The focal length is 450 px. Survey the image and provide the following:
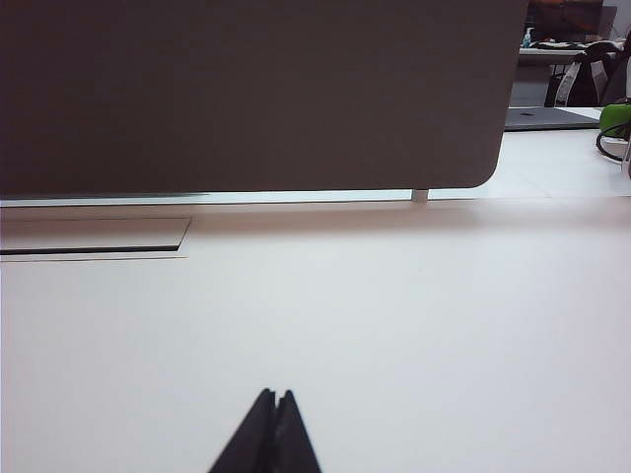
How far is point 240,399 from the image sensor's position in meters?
0.31

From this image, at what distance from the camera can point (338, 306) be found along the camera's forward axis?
0.41 meters

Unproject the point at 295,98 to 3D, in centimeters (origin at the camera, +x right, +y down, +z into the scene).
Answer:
(-3.2, -17.0, 55.6)

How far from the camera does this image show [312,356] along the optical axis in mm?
351

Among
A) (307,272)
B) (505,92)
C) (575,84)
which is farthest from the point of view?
(575,84)

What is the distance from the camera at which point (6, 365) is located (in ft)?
1.11

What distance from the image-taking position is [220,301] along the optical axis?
1.372ft

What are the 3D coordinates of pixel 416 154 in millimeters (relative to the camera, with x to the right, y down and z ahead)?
(129, -110, 609)

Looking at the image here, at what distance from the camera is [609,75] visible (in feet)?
9.07

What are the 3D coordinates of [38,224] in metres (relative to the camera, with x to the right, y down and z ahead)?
(-0.352, -0.014, 0.562)

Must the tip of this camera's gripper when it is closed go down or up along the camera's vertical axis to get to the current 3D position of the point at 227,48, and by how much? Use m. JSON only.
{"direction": "up", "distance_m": 0.253}

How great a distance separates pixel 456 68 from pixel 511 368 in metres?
0.37

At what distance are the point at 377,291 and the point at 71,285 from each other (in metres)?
0.30

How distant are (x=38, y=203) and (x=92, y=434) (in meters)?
0.45

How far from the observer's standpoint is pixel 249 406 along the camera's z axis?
0.30 meters

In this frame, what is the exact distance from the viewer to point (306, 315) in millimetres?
399

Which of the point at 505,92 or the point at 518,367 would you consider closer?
the point at 518,367

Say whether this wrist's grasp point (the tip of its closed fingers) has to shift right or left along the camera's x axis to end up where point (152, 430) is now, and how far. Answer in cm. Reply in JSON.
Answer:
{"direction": "left", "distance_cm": 9.9}

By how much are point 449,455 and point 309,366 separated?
0.12m

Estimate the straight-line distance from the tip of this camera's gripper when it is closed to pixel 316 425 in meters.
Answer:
0.21

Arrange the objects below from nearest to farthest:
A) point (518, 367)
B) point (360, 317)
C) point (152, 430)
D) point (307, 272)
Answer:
point (152, 430) < point (518, 367) < point (360, 317) < point (307, 272)

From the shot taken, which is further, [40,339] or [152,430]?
[40,339]

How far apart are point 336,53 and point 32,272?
1.345 feet

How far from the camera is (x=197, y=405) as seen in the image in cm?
30.6

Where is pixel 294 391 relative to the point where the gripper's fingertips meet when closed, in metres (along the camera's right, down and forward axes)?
(-0.010, 0.074, 0.223)

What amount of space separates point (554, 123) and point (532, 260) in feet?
2.42

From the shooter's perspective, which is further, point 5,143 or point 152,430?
point 5,143
